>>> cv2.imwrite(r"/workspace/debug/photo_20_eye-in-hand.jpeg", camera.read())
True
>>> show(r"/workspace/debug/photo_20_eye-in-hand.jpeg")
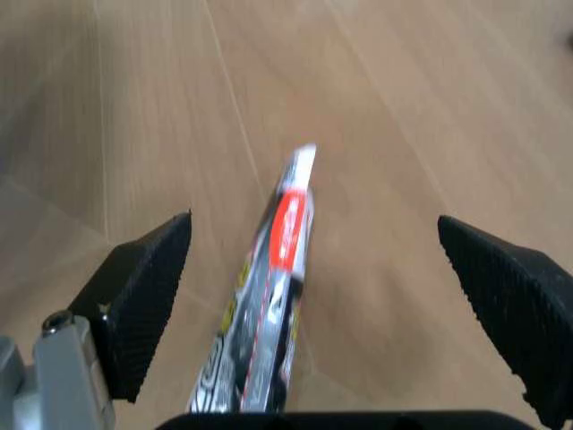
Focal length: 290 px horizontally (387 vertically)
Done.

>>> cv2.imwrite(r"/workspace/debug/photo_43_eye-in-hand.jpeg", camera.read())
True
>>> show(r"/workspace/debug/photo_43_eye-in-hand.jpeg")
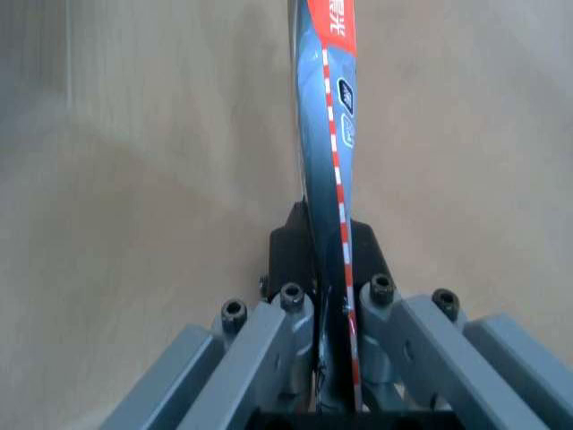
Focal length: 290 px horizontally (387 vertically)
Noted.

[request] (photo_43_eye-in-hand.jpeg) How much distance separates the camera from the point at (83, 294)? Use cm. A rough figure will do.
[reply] About 15 cm from the camera.
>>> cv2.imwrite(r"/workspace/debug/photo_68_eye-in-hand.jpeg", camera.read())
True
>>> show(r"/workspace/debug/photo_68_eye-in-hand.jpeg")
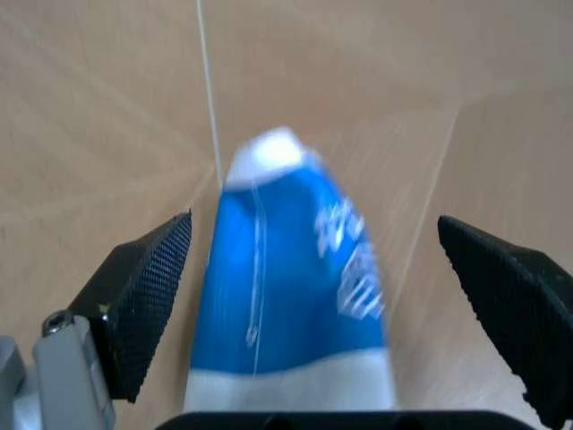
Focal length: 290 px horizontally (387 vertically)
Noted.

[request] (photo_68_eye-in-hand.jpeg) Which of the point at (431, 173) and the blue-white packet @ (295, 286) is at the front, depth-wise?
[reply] The blue-white packet @ (295, 286) is closer to the camera.
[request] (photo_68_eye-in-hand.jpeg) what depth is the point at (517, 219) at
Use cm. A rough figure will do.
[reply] That's 20 cm.
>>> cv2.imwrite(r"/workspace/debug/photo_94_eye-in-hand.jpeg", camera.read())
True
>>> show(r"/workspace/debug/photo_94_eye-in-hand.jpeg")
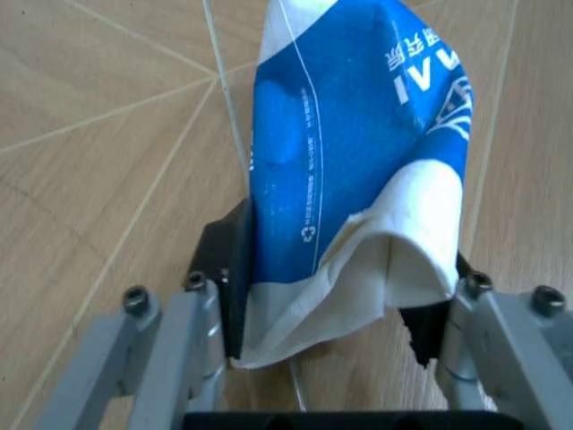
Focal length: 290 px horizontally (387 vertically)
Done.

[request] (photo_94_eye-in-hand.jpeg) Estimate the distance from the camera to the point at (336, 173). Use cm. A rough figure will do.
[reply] About 12 cm from the camera.
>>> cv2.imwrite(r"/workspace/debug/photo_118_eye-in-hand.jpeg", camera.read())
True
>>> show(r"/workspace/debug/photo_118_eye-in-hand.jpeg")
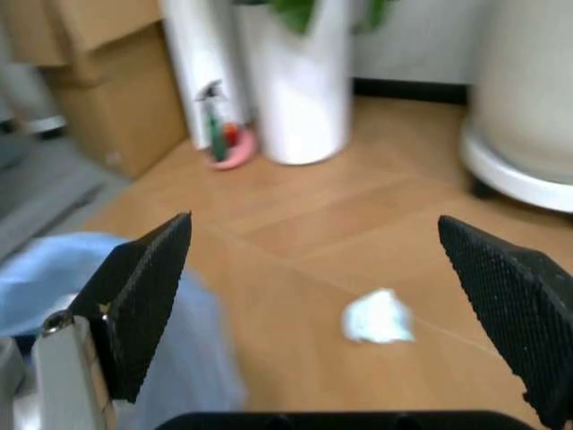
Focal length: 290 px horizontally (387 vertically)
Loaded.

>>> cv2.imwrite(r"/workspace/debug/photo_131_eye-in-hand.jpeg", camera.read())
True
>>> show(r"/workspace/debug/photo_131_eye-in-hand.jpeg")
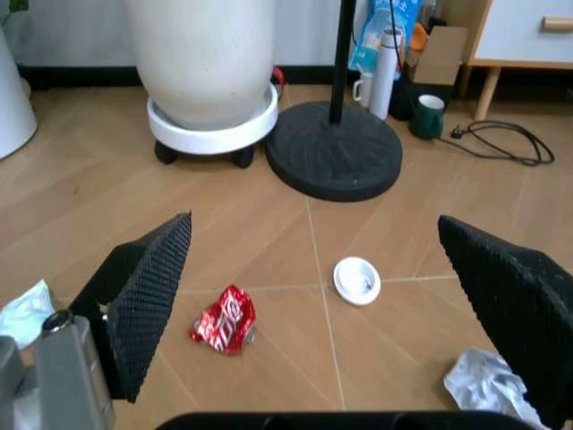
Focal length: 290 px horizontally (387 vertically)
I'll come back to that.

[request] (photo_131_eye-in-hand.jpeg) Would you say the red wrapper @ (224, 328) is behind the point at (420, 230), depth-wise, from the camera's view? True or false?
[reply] false
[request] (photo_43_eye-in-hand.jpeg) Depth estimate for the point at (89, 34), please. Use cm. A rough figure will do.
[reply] Around 21 cm.
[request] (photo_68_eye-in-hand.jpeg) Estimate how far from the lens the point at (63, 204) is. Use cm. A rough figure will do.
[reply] 20 cm from the camera.
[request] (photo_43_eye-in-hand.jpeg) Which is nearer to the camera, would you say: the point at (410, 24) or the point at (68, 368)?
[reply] The point at (68, 368) is closer.
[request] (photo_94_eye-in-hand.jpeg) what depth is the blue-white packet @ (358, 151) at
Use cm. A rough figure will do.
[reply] 12 cm, roughly.
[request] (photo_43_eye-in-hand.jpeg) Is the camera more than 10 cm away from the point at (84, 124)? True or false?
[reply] true
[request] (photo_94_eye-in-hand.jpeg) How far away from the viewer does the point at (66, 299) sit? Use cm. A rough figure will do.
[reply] 12 cm, roughly.
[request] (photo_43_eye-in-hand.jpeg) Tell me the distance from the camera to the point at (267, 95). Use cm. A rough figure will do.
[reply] Its depth is about 18 cm.
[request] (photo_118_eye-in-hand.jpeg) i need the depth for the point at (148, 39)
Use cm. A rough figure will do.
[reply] Depth: 113 cm.
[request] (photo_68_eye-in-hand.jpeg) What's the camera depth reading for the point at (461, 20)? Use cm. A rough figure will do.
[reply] About 28 cm from the camera.
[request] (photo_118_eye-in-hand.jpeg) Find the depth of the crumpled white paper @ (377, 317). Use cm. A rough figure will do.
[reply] Roughly 59 cm.
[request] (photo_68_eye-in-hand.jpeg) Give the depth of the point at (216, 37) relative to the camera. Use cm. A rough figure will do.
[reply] Roughly 26 cm.
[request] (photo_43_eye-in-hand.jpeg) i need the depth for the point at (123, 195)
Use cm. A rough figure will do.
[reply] Its depth is about 16 cm.
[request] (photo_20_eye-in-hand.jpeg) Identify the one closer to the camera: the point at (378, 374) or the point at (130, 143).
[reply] The point at (378, 374) is closest.
